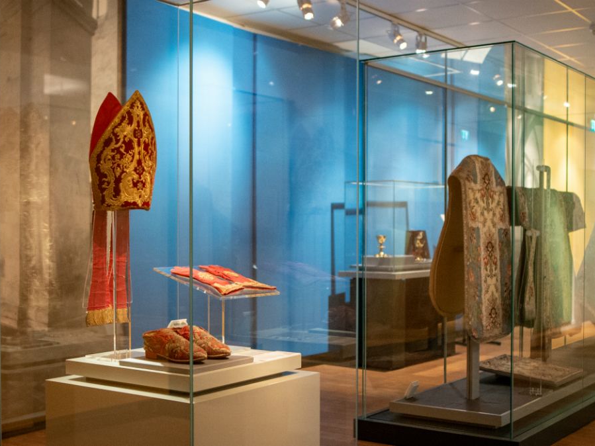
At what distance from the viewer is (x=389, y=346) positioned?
4.61 metres

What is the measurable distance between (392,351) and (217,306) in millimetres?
2109

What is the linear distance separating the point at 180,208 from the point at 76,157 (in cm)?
42

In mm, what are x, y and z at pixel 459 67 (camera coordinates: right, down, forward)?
(832, -799, 4498)

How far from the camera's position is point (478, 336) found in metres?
4.28

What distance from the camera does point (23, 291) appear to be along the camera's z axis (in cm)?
278

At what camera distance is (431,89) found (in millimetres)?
4679

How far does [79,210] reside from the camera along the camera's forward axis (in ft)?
9.07

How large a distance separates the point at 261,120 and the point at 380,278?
1.90 meters

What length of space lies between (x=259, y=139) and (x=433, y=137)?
213cm

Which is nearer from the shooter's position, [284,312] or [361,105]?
[284,312]

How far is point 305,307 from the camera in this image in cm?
299

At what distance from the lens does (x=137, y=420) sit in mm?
2617

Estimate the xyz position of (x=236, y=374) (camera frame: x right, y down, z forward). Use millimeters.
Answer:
(-189, 473, 2741)

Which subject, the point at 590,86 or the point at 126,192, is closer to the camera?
the point at 126,192

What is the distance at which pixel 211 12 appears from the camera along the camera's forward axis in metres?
2.65

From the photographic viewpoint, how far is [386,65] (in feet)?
15.4

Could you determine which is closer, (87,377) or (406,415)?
(87,377)

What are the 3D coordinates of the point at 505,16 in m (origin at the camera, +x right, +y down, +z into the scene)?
(1.58, -1.56, 6.63)

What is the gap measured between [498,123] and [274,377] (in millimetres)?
2053

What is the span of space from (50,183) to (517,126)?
94.0 inches
